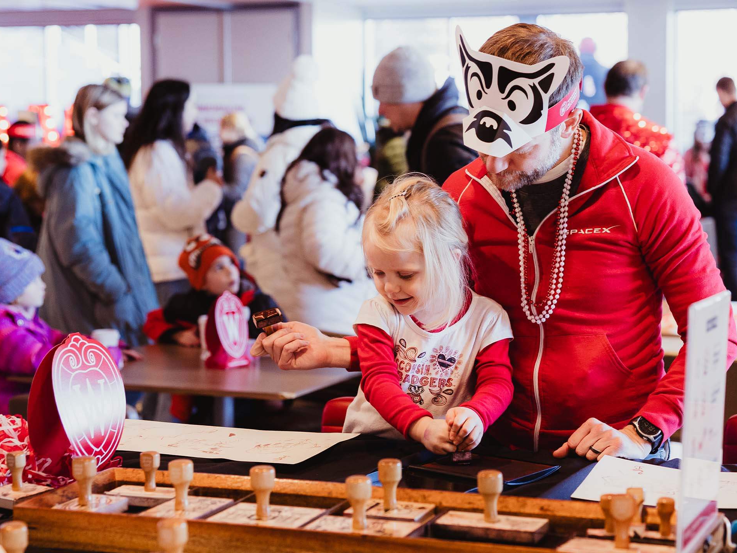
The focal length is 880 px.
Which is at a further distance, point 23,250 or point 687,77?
point 687,77

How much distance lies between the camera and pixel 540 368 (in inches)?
66.6

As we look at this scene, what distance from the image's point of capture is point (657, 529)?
1.05m

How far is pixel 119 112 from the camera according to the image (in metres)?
4.16

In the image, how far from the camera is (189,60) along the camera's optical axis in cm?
1093

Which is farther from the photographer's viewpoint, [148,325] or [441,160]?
[148,325]

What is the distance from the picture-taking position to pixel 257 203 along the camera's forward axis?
407cm

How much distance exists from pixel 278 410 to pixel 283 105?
4.68ft

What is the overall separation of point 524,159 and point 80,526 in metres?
0.96

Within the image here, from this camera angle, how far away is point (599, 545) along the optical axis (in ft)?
3.30

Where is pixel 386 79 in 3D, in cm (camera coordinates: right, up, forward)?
(7, 76, 340)

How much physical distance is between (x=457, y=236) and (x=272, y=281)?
2369mm

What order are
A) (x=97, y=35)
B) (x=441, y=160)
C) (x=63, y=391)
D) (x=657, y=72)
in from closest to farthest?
(x=63, y=391), (x=441, y=160), (x=657, y=72), (x=97, y=35)

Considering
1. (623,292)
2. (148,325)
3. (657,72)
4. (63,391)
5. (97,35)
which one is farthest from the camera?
(97,35)

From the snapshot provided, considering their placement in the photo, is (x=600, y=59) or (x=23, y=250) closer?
(x=23, y=250)

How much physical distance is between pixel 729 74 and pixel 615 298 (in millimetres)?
9070

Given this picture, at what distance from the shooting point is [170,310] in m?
3.78

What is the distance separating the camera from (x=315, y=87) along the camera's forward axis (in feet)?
13.6

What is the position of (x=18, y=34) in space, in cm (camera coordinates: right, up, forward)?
(-482, 334, 1241)

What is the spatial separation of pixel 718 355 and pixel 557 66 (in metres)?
0.66

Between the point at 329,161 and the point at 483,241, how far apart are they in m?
2.01

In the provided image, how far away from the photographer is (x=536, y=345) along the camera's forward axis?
1714 millimetres

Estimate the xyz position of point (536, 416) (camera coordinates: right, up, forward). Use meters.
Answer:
(0.33, -0.27, 1.70)
